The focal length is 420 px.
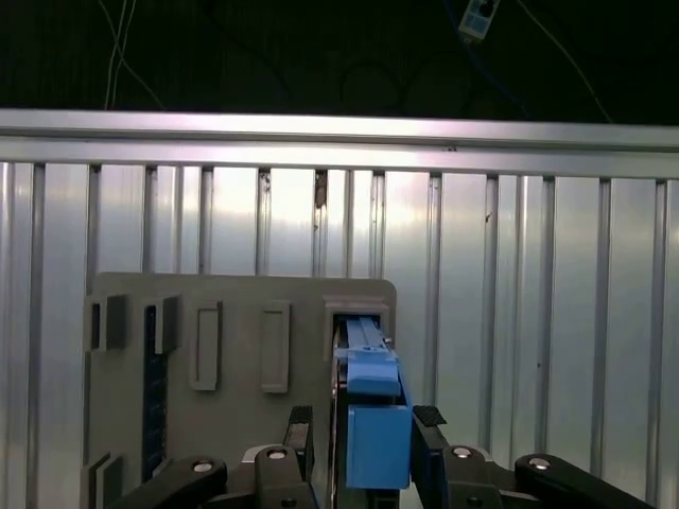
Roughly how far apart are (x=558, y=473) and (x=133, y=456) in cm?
27.7

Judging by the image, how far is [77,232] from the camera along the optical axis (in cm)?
29.5

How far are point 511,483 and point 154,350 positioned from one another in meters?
0.226

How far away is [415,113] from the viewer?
3.688ft

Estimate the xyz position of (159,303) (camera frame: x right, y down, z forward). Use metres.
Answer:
(-0.112, 0.028, 0.264)

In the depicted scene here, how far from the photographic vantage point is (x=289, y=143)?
29.6 cm

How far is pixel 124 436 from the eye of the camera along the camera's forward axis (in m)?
0.287

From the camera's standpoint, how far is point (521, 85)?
1.122 metres

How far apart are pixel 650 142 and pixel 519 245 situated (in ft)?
0.377

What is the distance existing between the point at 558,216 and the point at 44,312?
370mm

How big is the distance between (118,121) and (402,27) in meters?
1.032

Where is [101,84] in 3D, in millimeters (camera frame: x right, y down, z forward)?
(-643, -478, 1137)

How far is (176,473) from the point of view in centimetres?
11.2

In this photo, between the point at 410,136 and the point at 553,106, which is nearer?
the point at 410,136

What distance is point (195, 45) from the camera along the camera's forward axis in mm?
1130

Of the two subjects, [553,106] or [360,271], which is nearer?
[360,271]

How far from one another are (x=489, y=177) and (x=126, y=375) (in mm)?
288

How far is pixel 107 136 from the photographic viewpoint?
0.296 m

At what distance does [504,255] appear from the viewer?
29.6cm

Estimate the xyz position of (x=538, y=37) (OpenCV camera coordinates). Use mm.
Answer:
(542, -596, 1120)

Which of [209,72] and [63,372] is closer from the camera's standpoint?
[63,372]
